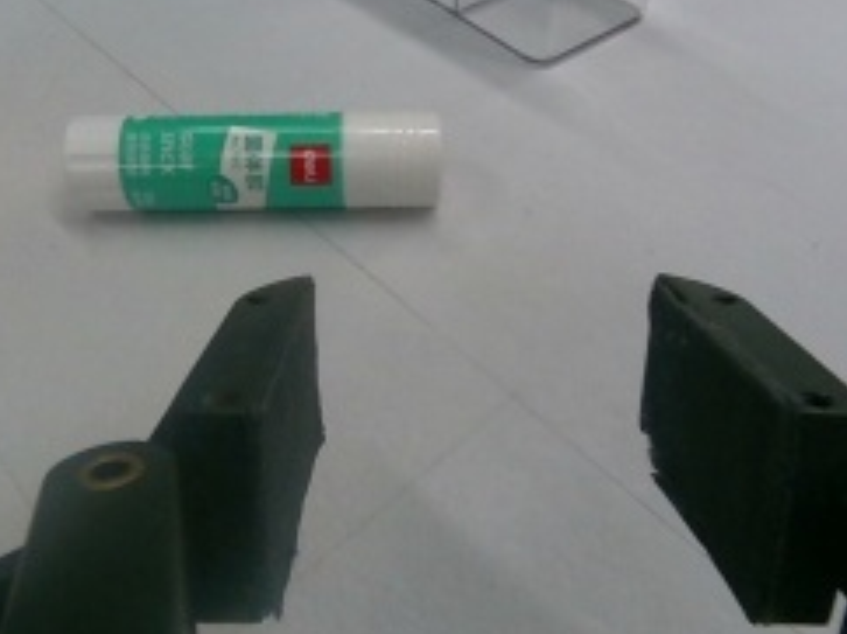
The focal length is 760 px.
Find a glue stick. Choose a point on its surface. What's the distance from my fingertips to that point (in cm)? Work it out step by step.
Where the fingertips would meet: at (475, 338), depth ≈ 11.2 cm
Glue stick: at (239, 162), depth ≈ 19.3 cm
Ahead = object depth - fingertip depth = 19.3 - 11.2 = 8.1 cm
Right of the fingertips ≈ -5.3 cm
Down from the fingertips ≈ -4.0 cm
Total distance = √(ahead² + right² + down²) = √(8.1² + (-5.3)² + (-4.0)²) = 10.5 cm
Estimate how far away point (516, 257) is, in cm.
20.2
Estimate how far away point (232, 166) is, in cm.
19.3
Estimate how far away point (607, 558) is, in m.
0.151
